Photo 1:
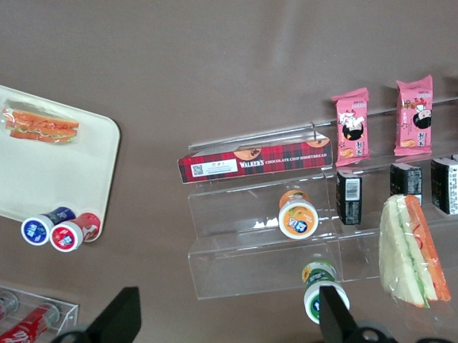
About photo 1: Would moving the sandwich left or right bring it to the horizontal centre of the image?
left

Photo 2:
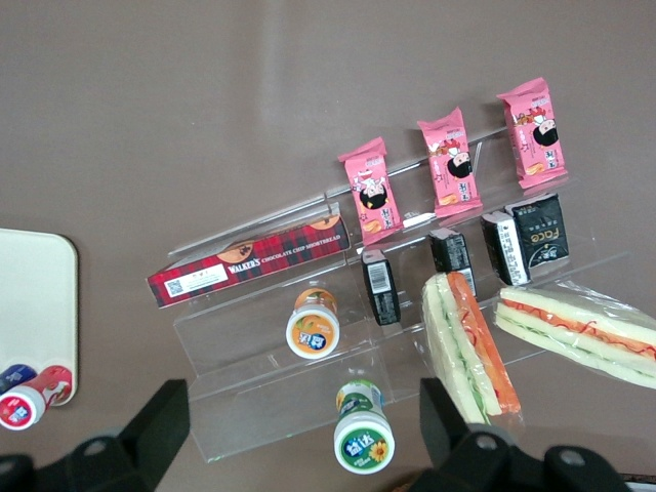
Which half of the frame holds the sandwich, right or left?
right

